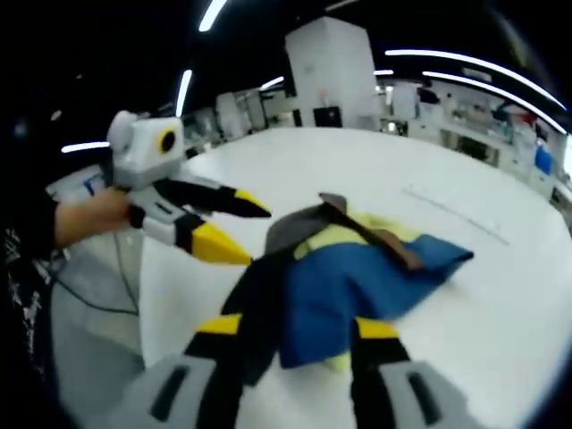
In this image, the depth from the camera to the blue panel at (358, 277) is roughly 15.2 cm.
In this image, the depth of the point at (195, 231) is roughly 12.5 cm.
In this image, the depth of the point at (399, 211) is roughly 31.3 cm.
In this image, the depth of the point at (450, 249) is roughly 16.8 cm.
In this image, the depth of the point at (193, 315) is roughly 21.3 cm.
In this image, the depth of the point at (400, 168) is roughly 46.6 cm.
